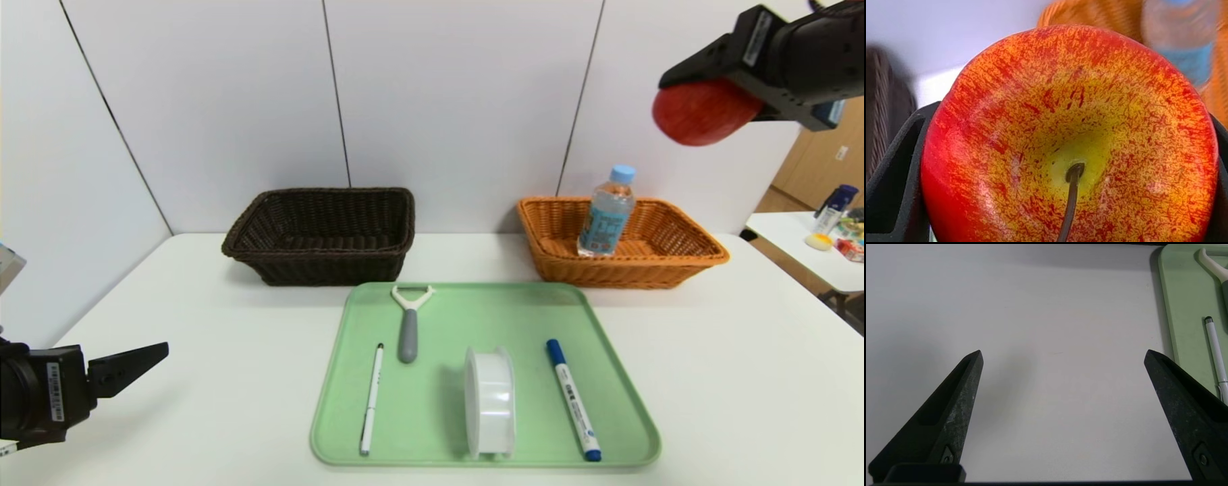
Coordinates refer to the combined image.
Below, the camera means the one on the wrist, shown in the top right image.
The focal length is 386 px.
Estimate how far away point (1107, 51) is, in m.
0.09
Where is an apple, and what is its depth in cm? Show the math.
Location: (1068, 171)
Opposite edges: (922, 155), (1213, 194)
Apparent size = √((1213 - 922)² + (194 - 155)²) = 294 px
Real size ≈ 7.0 cm
Depth = focal length × real size / apparent size = 386 × 7.0 / 294 = 9.2 cm
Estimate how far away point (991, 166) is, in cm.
8.6
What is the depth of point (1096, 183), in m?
0.09
